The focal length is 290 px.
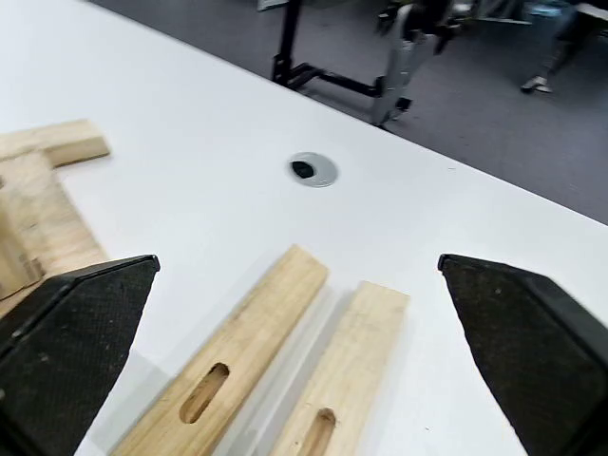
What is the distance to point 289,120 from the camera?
0.367 m

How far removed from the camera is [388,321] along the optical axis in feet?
0.612

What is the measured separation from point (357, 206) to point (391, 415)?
0.593ft

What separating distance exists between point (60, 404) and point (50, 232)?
0.171 m

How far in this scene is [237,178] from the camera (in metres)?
0.282

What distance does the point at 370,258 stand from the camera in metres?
0.246

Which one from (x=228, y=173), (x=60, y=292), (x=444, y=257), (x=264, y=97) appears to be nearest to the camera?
(x=60, y=292)

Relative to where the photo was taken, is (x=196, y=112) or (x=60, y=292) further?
(x=196, y=112)

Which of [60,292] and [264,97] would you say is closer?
[60,292]

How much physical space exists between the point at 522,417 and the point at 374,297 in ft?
0.451

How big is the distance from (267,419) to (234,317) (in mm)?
59

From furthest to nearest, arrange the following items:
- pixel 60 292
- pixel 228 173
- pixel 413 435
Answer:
pixel 228 173 → pixel 413 435 → pixel 60 292

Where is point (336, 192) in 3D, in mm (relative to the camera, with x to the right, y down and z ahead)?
(36, -55, 294)

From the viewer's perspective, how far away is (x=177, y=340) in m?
0.179

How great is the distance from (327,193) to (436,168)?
0.157m

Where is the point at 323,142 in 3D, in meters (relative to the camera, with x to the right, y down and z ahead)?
(0.026, -0.125, 0.348)

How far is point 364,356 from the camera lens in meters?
0.169

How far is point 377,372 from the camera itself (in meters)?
0.164

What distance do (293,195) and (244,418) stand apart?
0.189m

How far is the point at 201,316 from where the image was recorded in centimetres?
19.0

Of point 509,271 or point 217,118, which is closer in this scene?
point 509,271

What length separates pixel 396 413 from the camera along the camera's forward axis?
0.173 m

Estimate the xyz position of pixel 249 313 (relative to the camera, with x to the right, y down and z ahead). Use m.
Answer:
(-0.032, 0.041, 0.175)
